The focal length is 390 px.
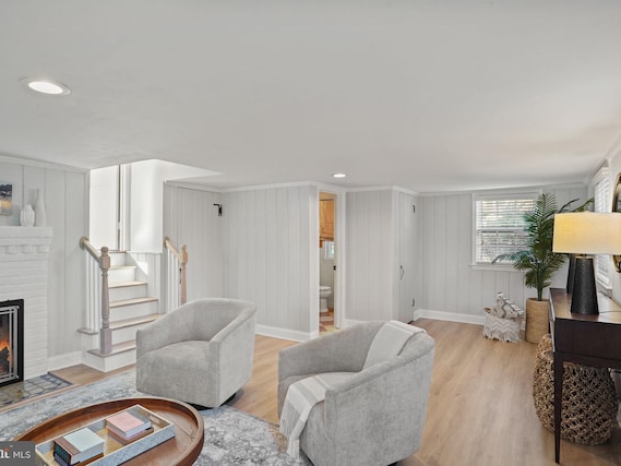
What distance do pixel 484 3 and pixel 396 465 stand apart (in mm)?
2447

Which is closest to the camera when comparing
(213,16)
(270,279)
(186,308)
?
(213,16)

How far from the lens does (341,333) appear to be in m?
2.88

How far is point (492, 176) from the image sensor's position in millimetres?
4728

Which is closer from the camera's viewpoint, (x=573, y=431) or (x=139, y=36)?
(x=139, y=36)

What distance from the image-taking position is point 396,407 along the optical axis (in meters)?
2.17

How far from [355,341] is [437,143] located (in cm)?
162

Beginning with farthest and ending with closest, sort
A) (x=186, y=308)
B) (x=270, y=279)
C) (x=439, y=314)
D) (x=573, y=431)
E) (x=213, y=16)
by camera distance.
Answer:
(x=439, y=314)
(x=270, y=279)
(x=186, y=308)
(x=573, y=431)
(x=213, y=16)

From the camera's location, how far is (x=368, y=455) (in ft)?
6.94

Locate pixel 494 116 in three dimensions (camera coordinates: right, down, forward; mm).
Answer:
(1102, -698, 2360)

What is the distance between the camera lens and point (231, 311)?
3528 millimetres

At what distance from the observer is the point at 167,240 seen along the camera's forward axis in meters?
5.04

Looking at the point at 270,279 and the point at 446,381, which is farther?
the point at 270,279

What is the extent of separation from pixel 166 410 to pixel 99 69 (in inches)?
70.9

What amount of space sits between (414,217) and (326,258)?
1.91 metres

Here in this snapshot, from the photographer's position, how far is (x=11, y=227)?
11.9 ft

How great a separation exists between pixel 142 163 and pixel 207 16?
439 centimetres

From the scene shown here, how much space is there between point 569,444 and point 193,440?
2505mm

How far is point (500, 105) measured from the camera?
2171 millimetres

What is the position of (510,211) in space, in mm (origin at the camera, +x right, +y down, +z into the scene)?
(3058, -334, 6048)

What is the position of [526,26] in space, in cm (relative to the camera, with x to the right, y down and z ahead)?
(74, -71, 136)

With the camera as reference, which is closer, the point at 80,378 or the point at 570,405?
the point at 570,405

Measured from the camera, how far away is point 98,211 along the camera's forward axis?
5.78 m
